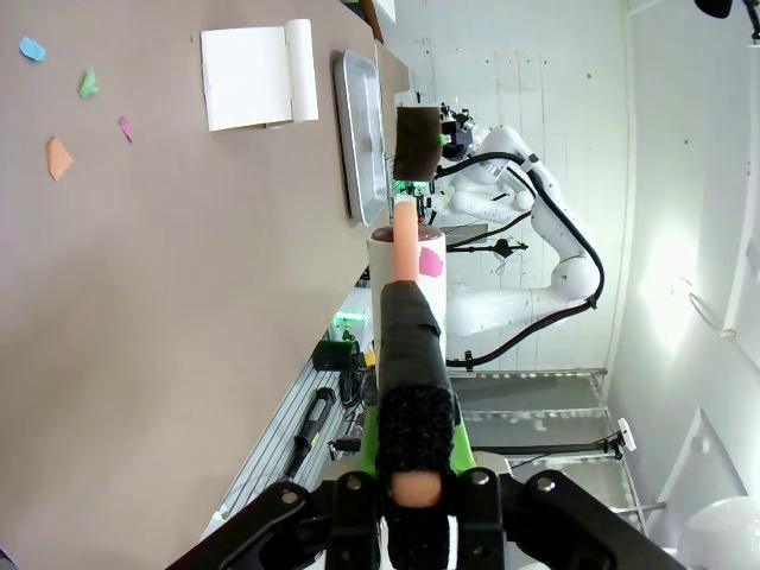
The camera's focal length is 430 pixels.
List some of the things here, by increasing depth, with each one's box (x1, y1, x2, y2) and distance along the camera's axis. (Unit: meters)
1. orange paper scrap: [48, 137, 74, 180]; 0.205 m
2. green paper scrap: [78, 69, 100, 99]; 0.217 m
3. white paper roll: [285, 19, 318, 122]; 0.368 m
4. silver metal tray: [334, 51, 387, 226]; 0.894 m
5. black handheld tool: [285, 387, 336, 480]; 1.023 m

